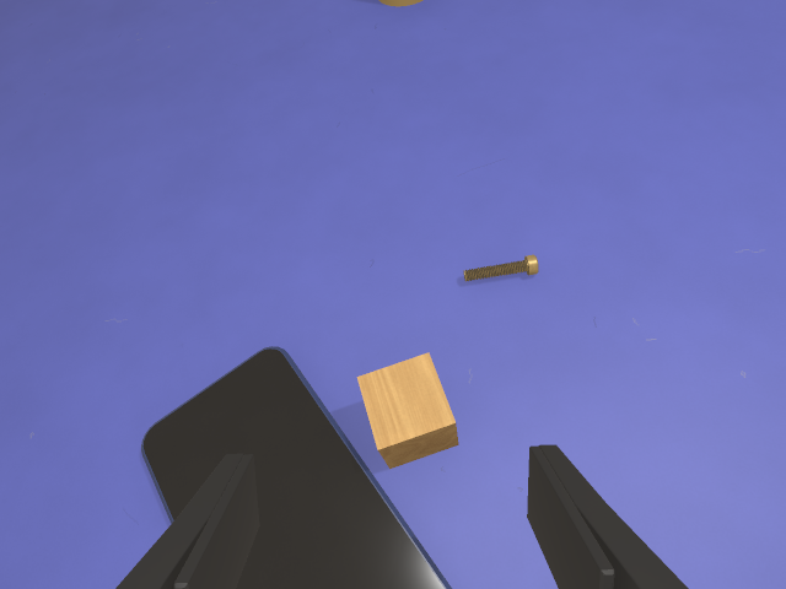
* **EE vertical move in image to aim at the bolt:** up
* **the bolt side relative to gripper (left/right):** right
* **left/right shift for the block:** 0.6cm right
